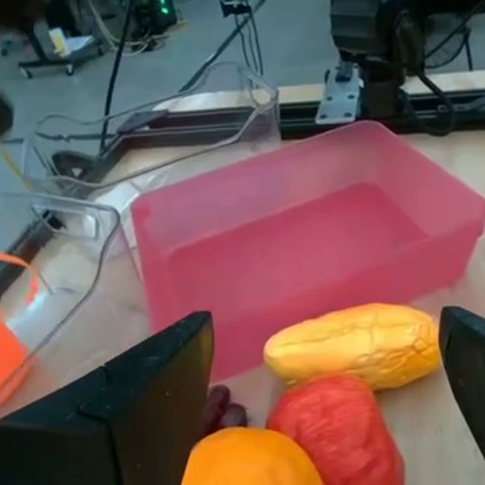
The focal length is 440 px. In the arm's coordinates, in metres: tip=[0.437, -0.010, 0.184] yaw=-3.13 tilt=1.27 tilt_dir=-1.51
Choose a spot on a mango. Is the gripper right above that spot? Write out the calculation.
Mango: at (357, 342)
Going straight down, the gripper lands: below the picture
Error right in the picture ≈ 0.014 m
Error up in the picture ≈ 0.099 m
Picture right, in the arm's axes = (cos(yaw), sin(yaw)) = (cos(-3.13), sin(-3.13)) = (-1.000, -0.012)
Picture up, in the arm's axes = (-sin(yaw), cos(yaw)) = (0.012, -1.000)
Move = error right * picture right + error up * picture up = 0.014 * (-1.000, -0.012) + 0.099 * (0.012, -1.000) = (-0.013, -0.099) m
New position = tip + move = (0.437, -0.010) + (-0.013, -0.099) = (0.424, -0.109) m
Distance to move = sqrt((-0.013)^2 + (-0.099)^2) = 0.100 m
Lined up (within 0.02 m)? 0.100 >= 0.02, so no
